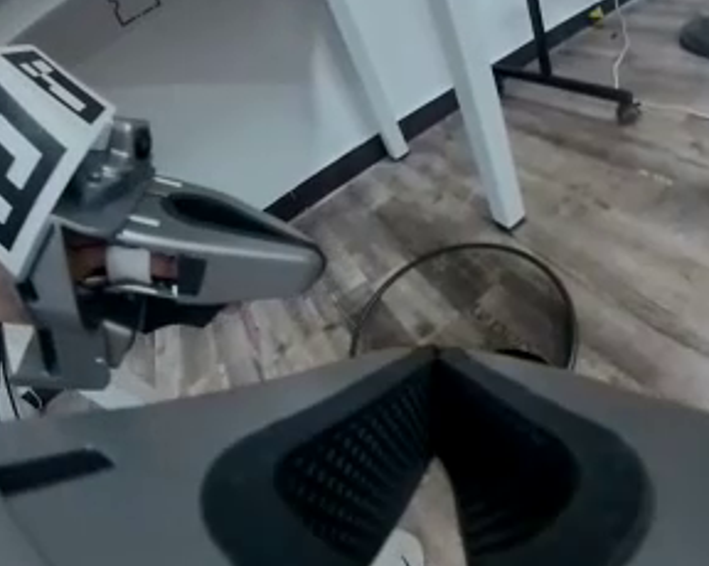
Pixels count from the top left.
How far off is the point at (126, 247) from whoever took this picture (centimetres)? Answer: 16
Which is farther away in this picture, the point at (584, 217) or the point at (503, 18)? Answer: point at (503, 18)
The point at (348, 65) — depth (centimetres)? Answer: 93
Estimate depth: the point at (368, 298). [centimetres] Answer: 82
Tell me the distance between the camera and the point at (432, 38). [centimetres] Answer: 94
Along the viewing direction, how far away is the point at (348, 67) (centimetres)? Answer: 93
